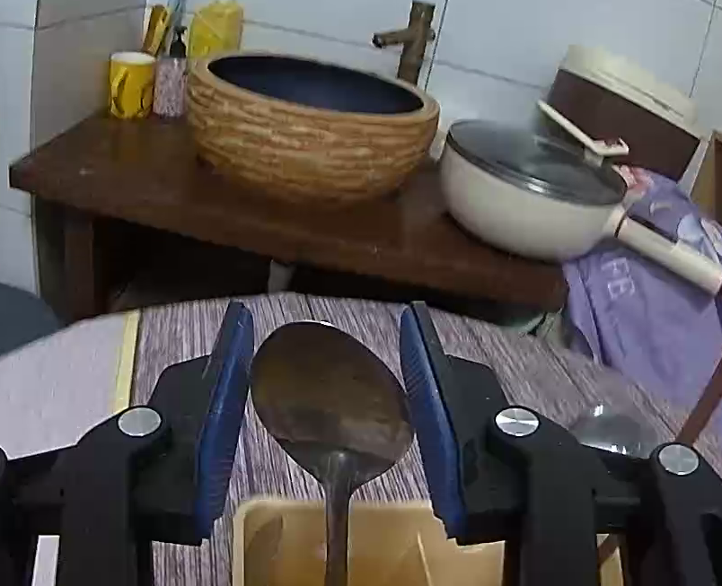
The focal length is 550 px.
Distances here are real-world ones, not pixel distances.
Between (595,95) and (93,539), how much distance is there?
93.7cm

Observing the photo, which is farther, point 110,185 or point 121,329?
point 110,185

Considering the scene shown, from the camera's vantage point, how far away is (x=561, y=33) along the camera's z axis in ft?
3.168

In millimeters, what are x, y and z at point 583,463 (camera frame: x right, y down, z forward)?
(33, 27, 76)

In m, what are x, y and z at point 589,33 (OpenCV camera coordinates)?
(0.476, -0.500, 0.963)

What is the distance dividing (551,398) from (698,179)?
929 mm

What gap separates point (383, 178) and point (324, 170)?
95 millimetres

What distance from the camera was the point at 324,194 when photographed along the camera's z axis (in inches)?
28.16

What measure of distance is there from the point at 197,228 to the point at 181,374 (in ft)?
2.029

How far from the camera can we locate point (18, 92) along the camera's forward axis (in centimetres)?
65.1

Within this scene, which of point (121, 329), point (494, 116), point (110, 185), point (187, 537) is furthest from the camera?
point (494, 116)

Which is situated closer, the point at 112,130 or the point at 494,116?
the point at 112,130

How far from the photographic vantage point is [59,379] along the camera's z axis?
0.379 meters

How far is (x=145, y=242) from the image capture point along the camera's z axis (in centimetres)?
91.3

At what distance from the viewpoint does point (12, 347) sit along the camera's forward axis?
71.2cm

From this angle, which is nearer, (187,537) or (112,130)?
(187,537)

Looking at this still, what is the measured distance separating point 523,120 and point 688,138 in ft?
1.154

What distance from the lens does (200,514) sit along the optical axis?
0.074 metres

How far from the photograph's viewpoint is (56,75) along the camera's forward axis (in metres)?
0.702

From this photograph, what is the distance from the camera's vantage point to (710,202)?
113.3 centimetres

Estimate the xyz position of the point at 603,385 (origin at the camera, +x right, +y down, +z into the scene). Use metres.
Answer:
(0.254, 0.107, 0.541)

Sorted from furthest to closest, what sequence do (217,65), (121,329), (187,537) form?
(217,65)
(121,329)
(187,537)

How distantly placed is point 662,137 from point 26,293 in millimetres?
1127
